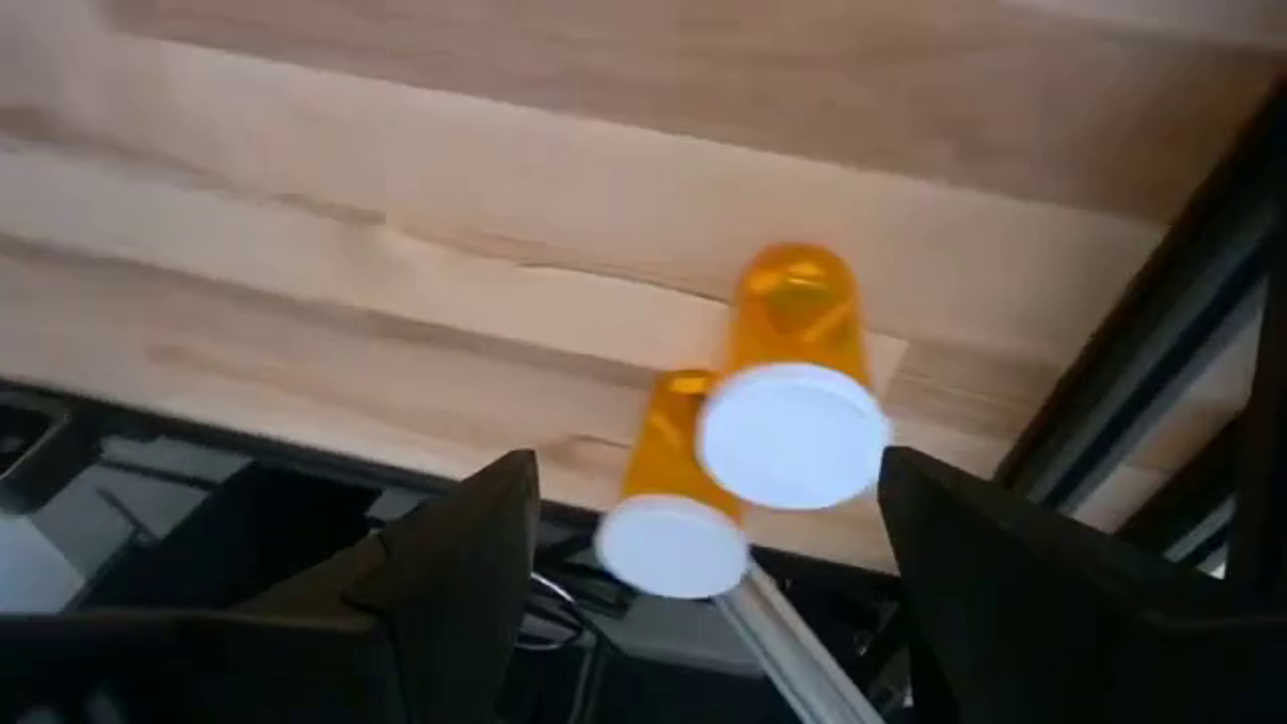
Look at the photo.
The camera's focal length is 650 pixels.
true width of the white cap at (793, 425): 1.8 inches
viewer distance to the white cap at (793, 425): 6.1 inches
